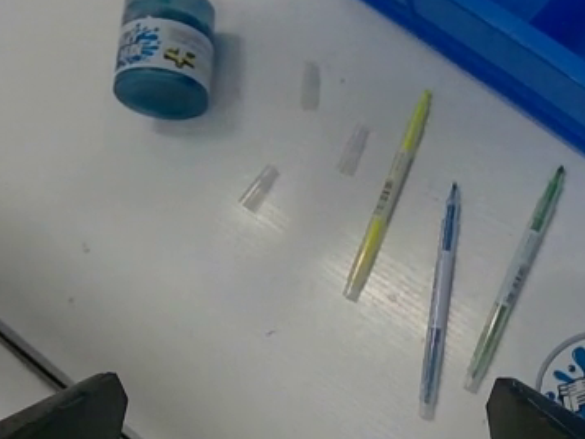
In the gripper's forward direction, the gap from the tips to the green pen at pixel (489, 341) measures 0.148 m.
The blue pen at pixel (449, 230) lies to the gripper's right.
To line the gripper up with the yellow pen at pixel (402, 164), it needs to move 0.052 m right.
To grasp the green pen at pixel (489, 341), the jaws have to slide right.
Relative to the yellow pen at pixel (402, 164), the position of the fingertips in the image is lower.
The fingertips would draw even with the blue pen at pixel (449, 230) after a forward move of 0.211 m.
